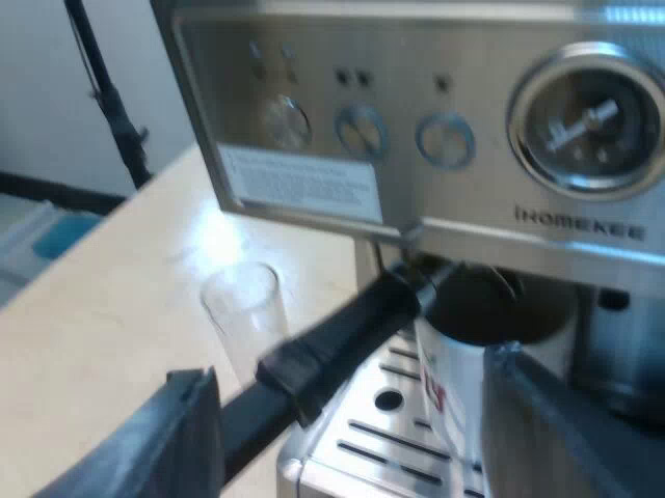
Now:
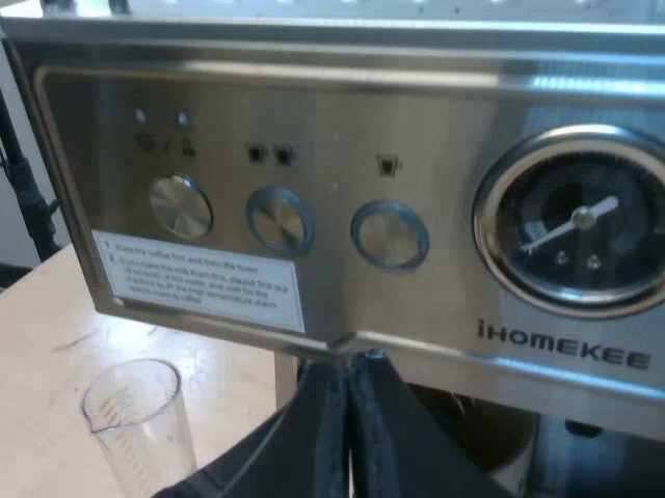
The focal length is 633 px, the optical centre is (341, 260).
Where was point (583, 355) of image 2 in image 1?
[595, 230]
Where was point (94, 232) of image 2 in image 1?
[219, 147]
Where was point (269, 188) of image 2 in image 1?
[353, 105]
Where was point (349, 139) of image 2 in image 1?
[413, 65]
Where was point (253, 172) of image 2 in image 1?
[340, 93]
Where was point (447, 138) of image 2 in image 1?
[487, 61]
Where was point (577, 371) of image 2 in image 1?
[591, 244]
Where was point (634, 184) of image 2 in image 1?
[630, 92]
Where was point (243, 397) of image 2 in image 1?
[330, 303]
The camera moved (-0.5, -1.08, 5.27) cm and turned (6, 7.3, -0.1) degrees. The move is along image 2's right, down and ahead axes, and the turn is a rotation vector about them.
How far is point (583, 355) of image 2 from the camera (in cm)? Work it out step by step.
Match in image 1: (595, 230)
Lens distortion: small
Without the rotation = (595, 230) rotated by (-6, -7.3, 0.1) degrees = (506, 297)
Shift in x = 506 − 583 = -77 px
Pixels from centre = 506 − 341 = 165 px
Depth = (focal length × move right − pixels from centre × move ahead) ÷ shift = (633 × (-0.5) − 165 × 5.27) ÷ (-77) = (-316.5 − 869.55) ÷ (-77) = -1186.05 ÷ (-77) = 15.4 cm
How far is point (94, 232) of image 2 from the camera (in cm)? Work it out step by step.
Match in image 1: (219, 147)
Lens distortion: small
Without the rotation = (219, 147) rotated by (-6, -7.3, 0.1) degrees = (135, 212)
Shift in x = 135 − 94 = 41 px
Pixels from centre = 135 − 341 = -206 px
Depth = (focal length × move right − pixels from centre × move ahead) ÷ shift = (633 × (-0.5) − (-206) × 5.27) ÷ 41 = (-316.5 − (-1085.62)) ÷ 41 = 769.12 ÷ 41 = 18.8 cm
